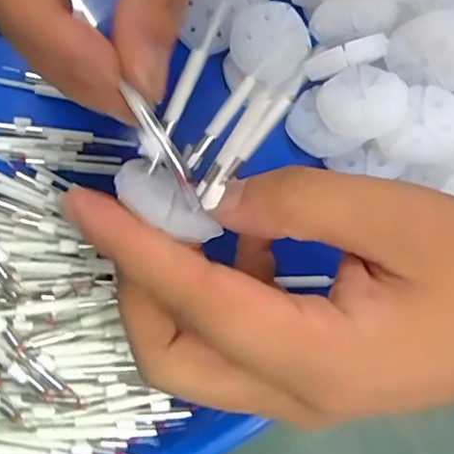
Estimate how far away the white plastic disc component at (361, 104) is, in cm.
24.8
